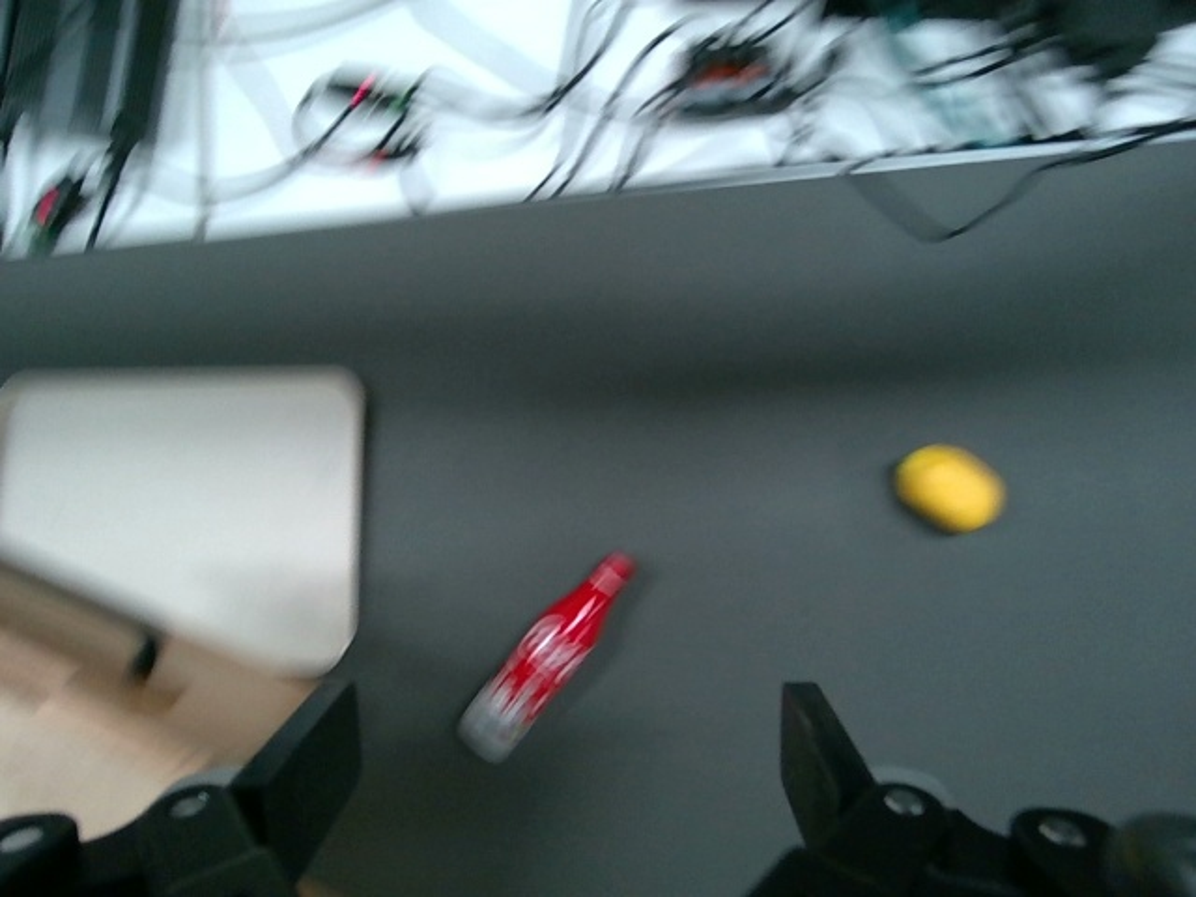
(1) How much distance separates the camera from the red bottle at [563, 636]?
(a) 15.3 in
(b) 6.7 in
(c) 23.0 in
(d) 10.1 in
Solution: (c) 23.0 in
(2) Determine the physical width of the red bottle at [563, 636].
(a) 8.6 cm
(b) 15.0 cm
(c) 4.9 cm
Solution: (c) 4.9 cm
